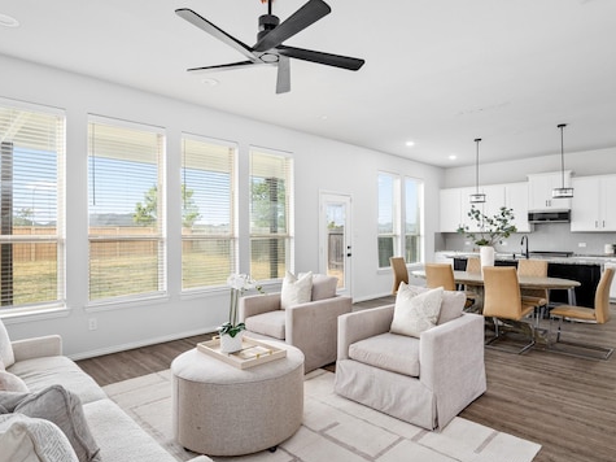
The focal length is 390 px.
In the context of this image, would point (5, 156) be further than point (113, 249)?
No

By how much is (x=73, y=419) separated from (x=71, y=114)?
3.81m

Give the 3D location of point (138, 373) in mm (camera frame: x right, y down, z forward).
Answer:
(-1632, 1368, 3777)

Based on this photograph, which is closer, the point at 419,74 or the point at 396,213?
the point at 419,74

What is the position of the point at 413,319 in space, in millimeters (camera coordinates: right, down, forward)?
(858, 725, 3153)

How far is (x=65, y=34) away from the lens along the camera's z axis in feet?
11.1

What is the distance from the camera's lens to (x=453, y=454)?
2.34 metres

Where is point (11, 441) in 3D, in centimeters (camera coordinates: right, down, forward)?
(-69, 49, 91)

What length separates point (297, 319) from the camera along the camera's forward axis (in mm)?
3618

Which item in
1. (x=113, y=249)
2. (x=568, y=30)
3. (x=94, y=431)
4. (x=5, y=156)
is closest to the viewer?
(x=94, y=431)

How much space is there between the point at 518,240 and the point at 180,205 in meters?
7.43

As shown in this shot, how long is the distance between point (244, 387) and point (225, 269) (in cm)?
331

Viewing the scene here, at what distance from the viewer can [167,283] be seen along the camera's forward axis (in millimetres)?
4908

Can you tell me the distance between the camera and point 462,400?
2.90 metres

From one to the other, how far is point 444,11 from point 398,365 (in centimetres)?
268

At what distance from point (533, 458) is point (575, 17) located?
126 inches

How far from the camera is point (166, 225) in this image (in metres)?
4.88

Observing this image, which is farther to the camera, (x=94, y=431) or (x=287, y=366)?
(x=287, y=366)

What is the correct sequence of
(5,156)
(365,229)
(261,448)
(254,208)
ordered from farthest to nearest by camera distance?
(365,229)
(254,208)
(5,156)
(261,448)

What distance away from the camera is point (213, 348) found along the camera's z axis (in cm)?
280

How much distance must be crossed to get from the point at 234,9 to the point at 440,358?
2964 mm

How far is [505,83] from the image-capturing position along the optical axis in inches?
173

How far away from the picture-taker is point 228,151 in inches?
220
